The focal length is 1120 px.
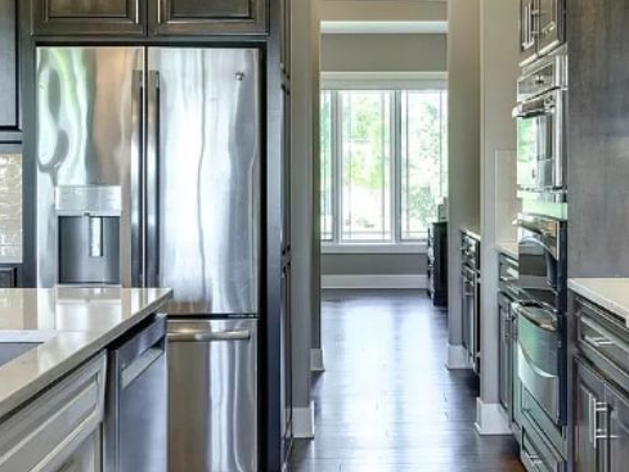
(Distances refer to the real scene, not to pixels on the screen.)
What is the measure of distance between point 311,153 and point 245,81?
1.36 meters

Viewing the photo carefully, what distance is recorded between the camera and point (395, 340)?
29.0ft

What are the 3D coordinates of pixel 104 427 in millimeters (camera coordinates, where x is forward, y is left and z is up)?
(2651, 492, -452)

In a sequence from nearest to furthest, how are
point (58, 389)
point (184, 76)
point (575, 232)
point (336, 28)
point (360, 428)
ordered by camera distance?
point (58, 389) → point (575, 232) → point (184, 76) → point (360, 428) → point (336, 28)

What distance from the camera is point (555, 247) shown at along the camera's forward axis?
376 cm

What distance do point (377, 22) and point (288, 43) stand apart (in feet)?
20.6

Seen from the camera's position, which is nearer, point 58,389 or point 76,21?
point 58,389

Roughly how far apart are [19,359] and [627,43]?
92.7 inches

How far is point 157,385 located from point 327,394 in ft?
11.3

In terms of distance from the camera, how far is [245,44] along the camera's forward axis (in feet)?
15.3

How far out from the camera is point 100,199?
4633 millimetres

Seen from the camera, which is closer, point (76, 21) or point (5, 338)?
point (5, 338)

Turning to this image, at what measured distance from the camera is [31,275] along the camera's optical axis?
474 centimetres

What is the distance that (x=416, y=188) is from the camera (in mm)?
13084

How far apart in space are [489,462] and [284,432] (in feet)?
3.01

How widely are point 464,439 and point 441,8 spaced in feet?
20.5

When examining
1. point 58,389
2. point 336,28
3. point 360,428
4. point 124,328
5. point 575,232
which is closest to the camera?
point 58,389

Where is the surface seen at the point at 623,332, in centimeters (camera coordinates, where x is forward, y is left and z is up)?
(287, -80, -25)

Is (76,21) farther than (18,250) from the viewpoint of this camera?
No

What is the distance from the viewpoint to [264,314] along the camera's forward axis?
473cm

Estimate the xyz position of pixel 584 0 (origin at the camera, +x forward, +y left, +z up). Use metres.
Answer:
(3.67, -0.89, 0.78)

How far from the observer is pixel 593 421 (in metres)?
3.19

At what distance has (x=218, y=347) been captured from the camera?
4.61 metres
